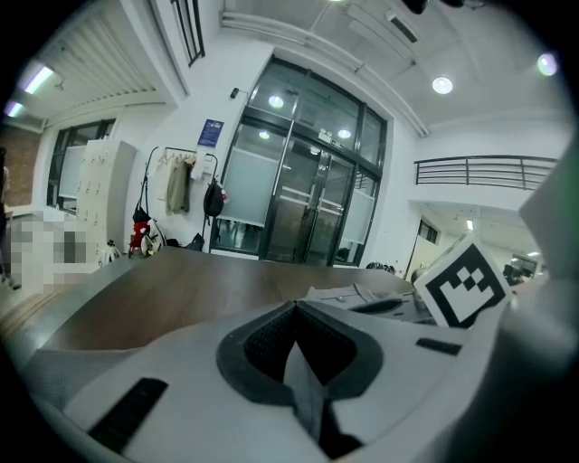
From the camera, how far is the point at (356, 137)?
~265.7cm.

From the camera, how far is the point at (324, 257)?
~294.9cm.

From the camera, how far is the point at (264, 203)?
~236.3cm.

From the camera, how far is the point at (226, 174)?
~206.7cm.

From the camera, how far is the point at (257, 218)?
~237.9cm.

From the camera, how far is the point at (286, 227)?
~255.7cm.

